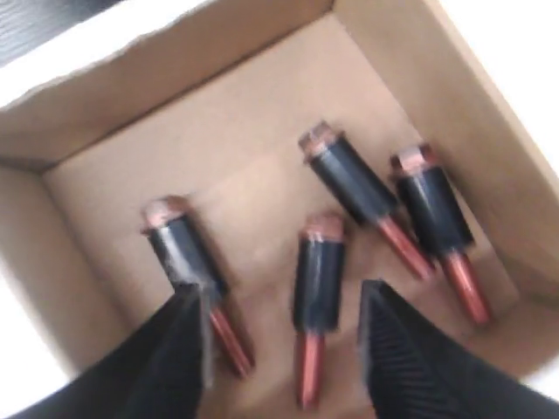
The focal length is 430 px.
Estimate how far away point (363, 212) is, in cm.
17.7
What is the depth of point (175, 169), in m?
0.187
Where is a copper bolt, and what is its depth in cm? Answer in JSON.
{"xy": [309, 342], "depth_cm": 17.5}
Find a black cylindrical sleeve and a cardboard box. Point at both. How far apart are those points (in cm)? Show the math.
Black cylindrical sleeve: pixel (441, 227), depth ≈ 17.6 cm
Cardboard box: pixel (201, 111), depth ≈ 18.9 cm
Difference in the image plane ≈ 11.2 cm
Depth difference = 18.9 - 17.6 = 1.3 cm
Total distance = √(difference in the image plane² + depth difference²) = √(11.2² + 1.3²) = 11.3 cm
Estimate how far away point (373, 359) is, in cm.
10.4
